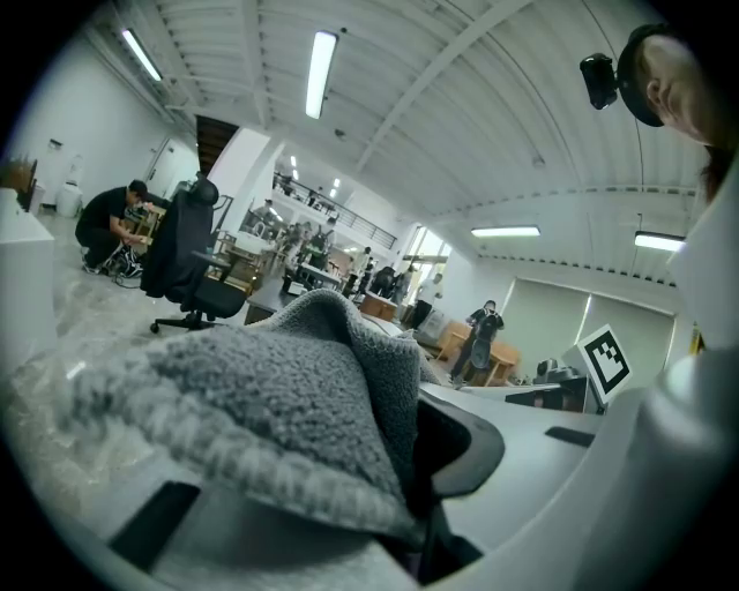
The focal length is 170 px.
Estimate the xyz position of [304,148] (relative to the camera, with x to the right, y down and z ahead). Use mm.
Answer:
(-1270, -2606, 2402)

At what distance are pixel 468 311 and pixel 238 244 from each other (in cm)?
509.7

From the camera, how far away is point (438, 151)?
73.33 inches

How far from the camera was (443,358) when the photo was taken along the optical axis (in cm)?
405.1

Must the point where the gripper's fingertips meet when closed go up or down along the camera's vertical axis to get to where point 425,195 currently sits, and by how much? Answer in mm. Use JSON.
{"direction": "up", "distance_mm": 2000}

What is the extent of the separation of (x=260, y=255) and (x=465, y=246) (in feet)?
15.02

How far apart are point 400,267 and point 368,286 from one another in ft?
6.53

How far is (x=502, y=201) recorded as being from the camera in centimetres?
212.3

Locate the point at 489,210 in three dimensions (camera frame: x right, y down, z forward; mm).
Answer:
(1892, -1445, 2480)

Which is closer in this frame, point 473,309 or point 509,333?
point 509,333

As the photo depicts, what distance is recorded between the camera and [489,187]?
2.02m

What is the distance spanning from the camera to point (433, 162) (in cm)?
209.1

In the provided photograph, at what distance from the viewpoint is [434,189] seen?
2.74m

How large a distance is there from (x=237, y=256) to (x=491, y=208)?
3447 millimetres

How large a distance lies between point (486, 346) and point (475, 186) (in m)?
2.61

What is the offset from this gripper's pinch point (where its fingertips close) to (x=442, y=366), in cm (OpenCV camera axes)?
(148.3, 153.4, 354.2)

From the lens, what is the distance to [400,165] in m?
2.48

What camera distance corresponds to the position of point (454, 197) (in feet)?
8.82

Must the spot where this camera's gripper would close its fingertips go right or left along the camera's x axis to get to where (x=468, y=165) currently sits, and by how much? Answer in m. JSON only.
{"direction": "right", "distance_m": 1.208}

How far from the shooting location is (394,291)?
401.3 cm

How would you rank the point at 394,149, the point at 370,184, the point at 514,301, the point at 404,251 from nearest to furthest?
the point at 394,149 → the point at 370,184 → the point at 514,301 → the point at 404,251

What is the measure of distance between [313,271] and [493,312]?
313.5cm

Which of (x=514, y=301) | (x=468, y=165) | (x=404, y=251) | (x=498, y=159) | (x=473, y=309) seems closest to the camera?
(x=498, y=159)

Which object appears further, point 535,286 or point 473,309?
point 473,309

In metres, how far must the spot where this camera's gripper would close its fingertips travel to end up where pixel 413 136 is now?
2.73

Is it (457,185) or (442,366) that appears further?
(442,366)

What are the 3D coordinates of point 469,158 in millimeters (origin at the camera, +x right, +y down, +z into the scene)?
(1175, -1747, 1723)
